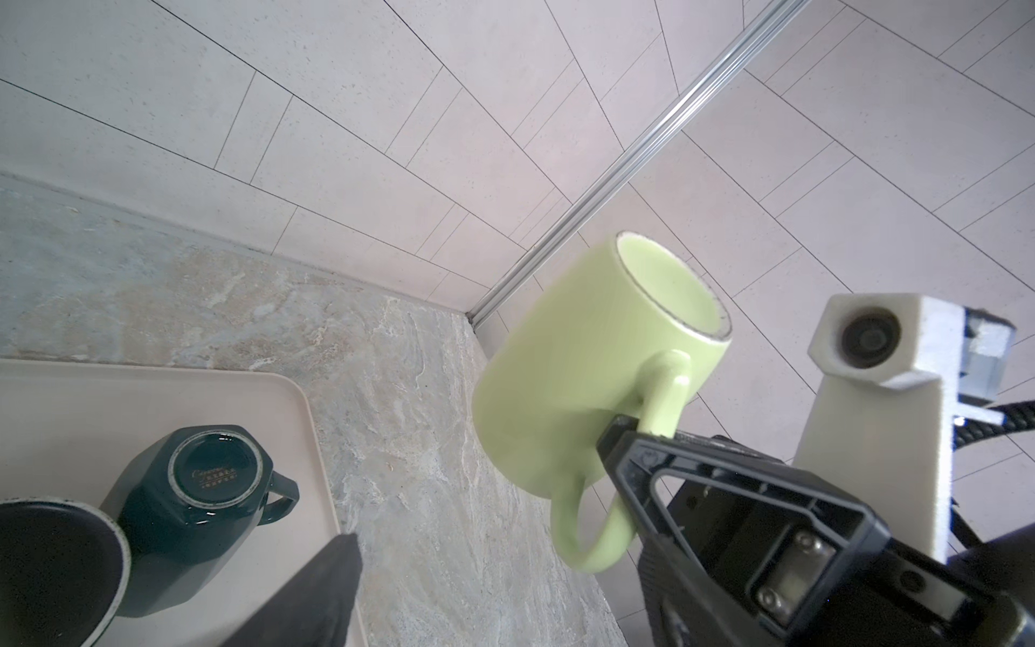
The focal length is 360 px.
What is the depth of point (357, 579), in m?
0.093
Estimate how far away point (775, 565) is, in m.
0.122
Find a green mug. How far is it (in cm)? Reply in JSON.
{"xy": [620, 342], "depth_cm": 12.1}
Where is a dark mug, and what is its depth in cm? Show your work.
Pixel: (185, 502)
Edge pixels: (131, 461), (222, 566)
Apparent span = √((222 − 131)² + (566 − 461)²) = 139 px
True span ≈ 7.5 cm
Depth = focal length × true span / apparent span = 360 × 7.5 / 139 = 19.4 cm
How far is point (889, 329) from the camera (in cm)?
13.4
